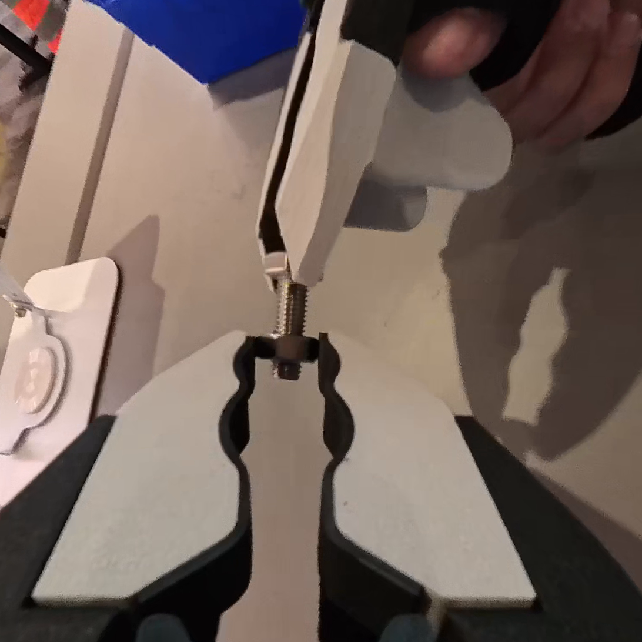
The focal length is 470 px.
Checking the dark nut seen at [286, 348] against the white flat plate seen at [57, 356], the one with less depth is the dark nut.
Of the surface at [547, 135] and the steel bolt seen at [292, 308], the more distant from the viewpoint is the surface at [547, 135].
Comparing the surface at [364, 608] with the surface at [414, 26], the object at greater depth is the surface at [414, 26].
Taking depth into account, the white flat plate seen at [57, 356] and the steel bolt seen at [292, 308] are 356 mm apart.
